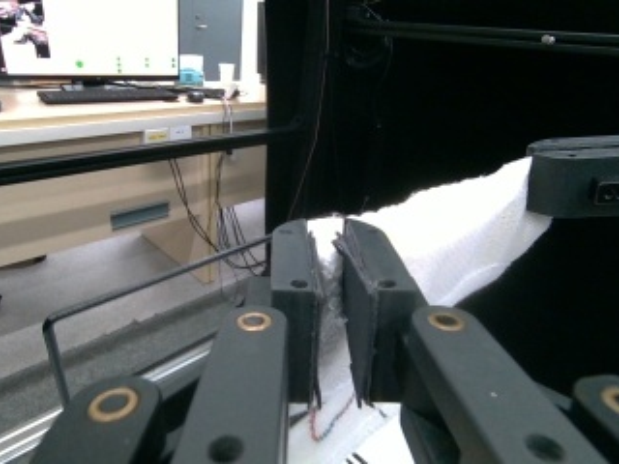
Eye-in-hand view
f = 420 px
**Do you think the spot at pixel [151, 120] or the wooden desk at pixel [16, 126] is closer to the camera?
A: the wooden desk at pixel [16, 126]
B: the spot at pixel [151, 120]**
A

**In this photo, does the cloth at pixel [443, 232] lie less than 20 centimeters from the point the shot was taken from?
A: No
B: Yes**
B

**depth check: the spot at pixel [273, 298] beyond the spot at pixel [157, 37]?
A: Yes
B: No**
B

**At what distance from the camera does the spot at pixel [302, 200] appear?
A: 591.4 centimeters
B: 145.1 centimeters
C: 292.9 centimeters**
B

